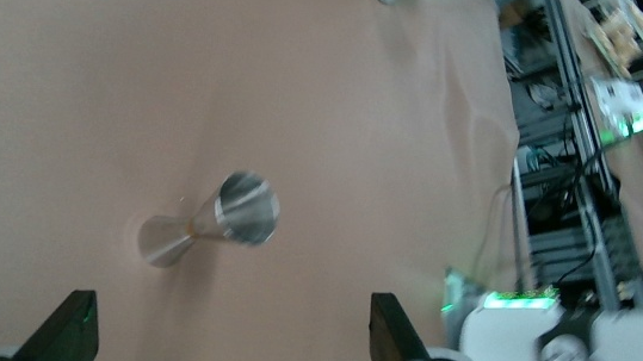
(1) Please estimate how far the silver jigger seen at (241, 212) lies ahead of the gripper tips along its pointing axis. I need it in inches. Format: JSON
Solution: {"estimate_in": 4.5}
